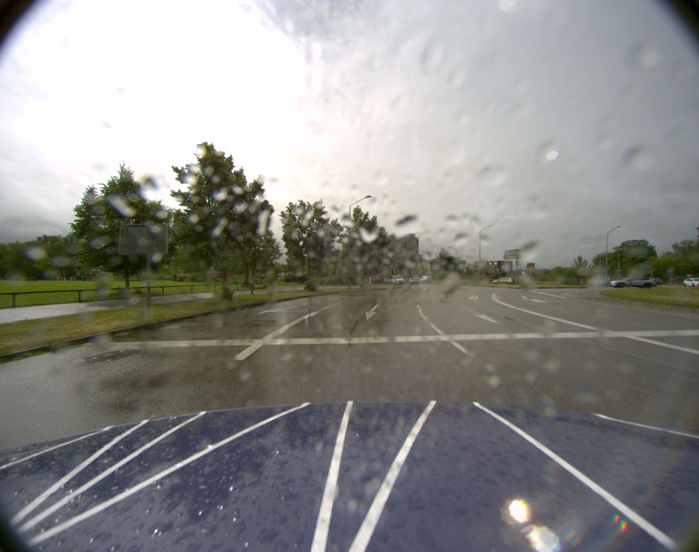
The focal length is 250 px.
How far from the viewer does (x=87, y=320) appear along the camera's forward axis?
901cm

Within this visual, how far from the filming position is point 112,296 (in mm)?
16082

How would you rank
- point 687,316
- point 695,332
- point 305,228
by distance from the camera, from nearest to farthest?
1. point 695,332
2. point 687,316
3. point 305,228

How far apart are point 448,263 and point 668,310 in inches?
2502

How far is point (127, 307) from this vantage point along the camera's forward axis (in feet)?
40.8

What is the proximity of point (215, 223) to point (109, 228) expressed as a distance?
11.5m

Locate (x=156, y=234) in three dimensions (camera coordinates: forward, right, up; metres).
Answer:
(8.83, -6.99, 1.58)

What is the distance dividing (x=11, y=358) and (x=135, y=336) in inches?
89.3

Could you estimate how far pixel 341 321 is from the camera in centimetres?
897

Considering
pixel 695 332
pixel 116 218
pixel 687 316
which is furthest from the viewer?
pixel 116 218

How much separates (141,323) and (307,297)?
1132 centimetres

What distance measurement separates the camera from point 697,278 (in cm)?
5986

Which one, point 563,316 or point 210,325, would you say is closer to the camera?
point 210,325

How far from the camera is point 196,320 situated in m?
9.64

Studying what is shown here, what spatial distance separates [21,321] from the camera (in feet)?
29.3

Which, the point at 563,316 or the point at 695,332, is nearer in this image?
the point at 695,332

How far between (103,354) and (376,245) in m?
28.1

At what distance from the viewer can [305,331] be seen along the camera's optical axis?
740cm

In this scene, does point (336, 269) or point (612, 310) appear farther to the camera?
point (336, 269)

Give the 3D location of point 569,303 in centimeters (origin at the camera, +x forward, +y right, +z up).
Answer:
(1457, 1299, -145)

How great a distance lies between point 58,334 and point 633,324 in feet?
57.7

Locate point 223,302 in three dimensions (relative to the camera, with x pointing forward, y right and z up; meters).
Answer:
(14.33, -7.44, -1.35)

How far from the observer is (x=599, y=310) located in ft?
37.0
